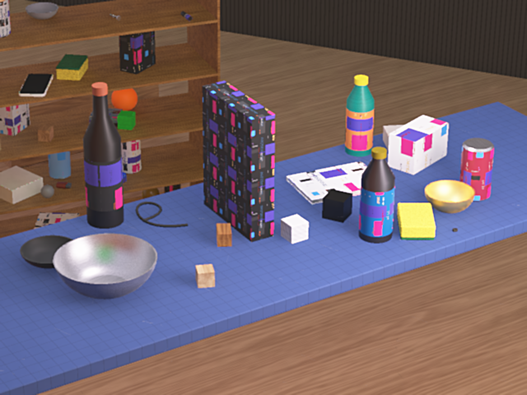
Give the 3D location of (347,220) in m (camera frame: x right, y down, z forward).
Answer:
(0.174, 0.048, 3.166)

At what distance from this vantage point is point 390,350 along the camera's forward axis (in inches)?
163.90

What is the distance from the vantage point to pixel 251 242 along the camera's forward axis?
10.106 feet

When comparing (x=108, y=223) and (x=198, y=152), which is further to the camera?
(x=198, y=152)

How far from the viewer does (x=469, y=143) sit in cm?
321.8

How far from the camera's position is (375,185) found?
3.022 meters

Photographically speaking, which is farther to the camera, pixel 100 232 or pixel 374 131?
pixel 374 131

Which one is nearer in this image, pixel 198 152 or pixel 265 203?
pixel 265 203

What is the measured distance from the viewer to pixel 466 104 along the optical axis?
5.671 m

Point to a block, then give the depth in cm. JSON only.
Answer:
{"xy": [223, 234], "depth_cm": 305.0}

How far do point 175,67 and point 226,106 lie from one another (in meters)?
1.598

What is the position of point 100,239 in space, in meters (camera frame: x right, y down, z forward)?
(-0.315, 0.082, 2.974)

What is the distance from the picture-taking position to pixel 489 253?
4657mm

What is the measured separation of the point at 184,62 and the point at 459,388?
134.0cm

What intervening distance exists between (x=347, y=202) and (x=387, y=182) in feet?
0.515

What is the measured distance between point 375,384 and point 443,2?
2.283m

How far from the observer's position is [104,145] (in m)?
3.044

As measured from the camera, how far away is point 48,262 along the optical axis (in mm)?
2944
